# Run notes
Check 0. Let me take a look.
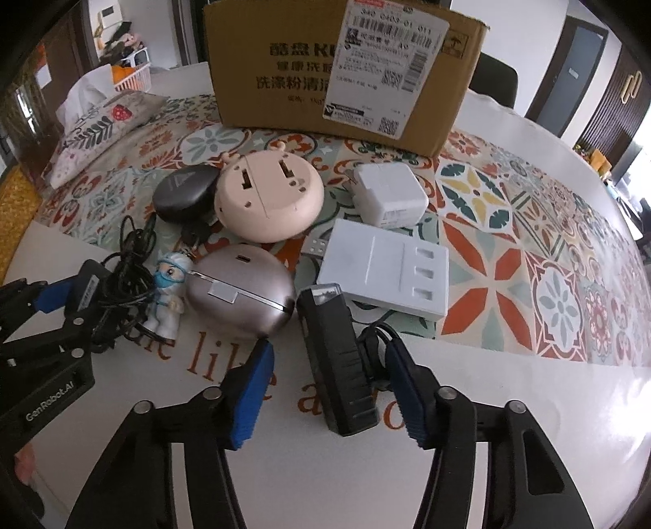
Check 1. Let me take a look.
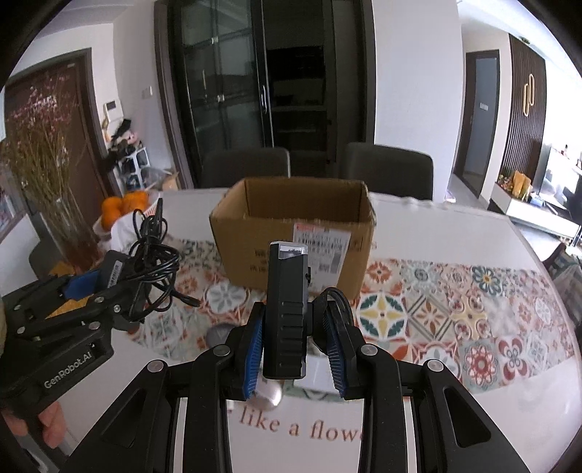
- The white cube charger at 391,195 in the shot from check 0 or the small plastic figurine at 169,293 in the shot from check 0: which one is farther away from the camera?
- the white cube charger
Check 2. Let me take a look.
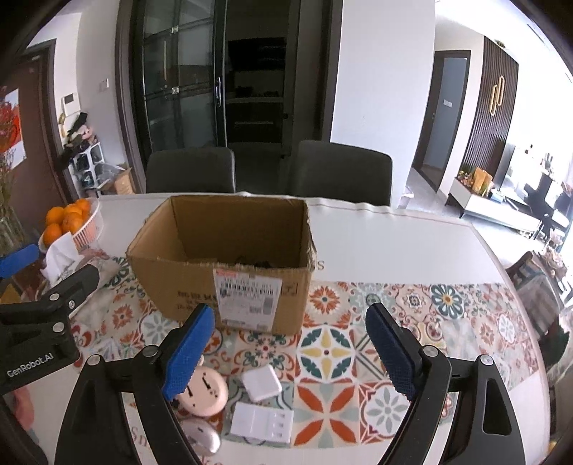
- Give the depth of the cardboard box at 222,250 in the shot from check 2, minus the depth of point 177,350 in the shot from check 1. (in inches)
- 3.8 in
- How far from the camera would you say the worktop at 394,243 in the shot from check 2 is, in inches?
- roughly 19.8 in
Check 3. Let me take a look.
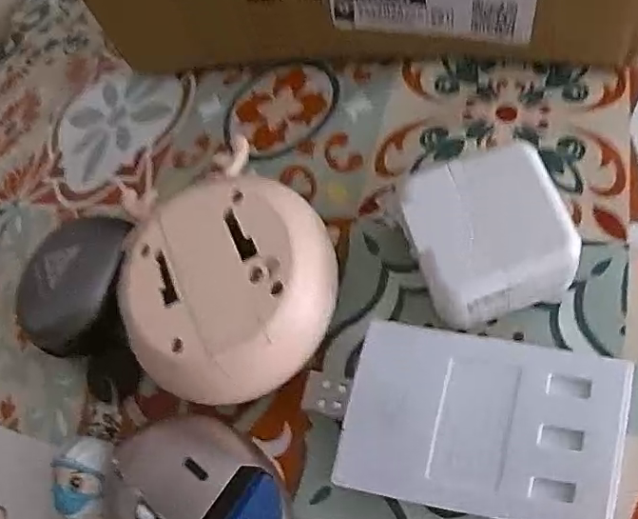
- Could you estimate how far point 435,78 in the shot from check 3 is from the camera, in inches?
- roughly 8.8 in
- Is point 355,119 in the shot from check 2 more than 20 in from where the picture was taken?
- yes
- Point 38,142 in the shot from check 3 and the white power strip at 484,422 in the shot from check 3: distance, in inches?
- roughly 10.6 in
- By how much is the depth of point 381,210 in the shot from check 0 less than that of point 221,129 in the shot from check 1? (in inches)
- 54.2 in
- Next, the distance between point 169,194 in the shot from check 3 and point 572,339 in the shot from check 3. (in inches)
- roughly 6.6 in
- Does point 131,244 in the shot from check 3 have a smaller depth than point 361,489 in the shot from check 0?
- no
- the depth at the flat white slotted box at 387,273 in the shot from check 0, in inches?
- roughly 5.5 in
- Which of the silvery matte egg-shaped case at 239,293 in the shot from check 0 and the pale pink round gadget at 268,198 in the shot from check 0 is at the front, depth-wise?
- the silvery matte egg-shaped case
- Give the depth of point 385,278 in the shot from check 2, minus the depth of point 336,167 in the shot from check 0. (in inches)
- 8.7 in
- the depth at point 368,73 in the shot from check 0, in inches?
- roughly 5.9 in
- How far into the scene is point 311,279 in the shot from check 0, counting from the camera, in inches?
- roughly 6.0 in
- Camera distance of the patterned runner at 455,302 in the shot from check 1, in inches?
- roughly 13.4 in
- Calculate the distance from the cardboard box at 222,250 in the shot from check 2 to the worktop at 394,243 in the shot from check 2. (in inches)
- roughly 15.7 in
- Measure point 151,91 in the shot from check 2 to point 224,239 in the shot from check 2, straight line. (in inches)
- roughly 64.4 in
